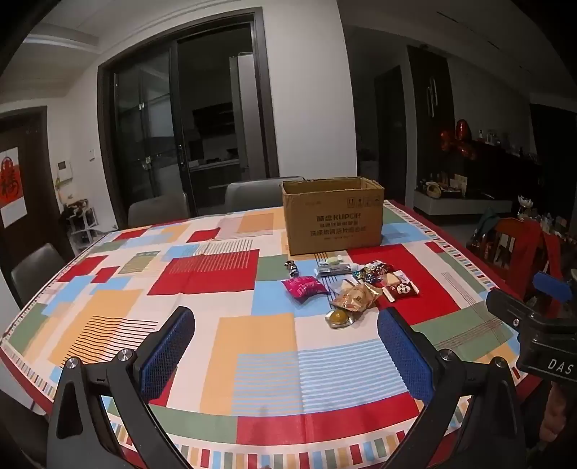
Find the distance between point (195, 69) and the camera. Give it in metres. Reply in plain English.
Point (195, 69) has a depth from the camera of 2.56 metres.
Is point (170, 108) nearer the camera than point (380, 154), or is it the reverse? Reply in plain English.
Point (170, 108) and point (380, 154) differ in depth, and the closer of them is point (170, 108).
What's the 3D distance point (380, 416) to point (195, 69) (metres)? Reply in plain English.
A straight line from point (380, 416) to point (195, 69) would be 4.22 metres long.
Tell me the depth offset from point (380, 416) to point (308, 159). Give it in metres. Reply in plain English.
The difference in camera distance, point (308, 159) minus point (380, 416), is 1.34 metres.
What's the depth to point (198, 258) (metres)? Reply in plain English.
Point (198, 258) lies at roughly 0.56 metres from the camera.
Give me the range from the camera to point (168, 251). Give it in metres. Reply in plain English.
Point (168, 251) is at a depth of 0.62 metres.
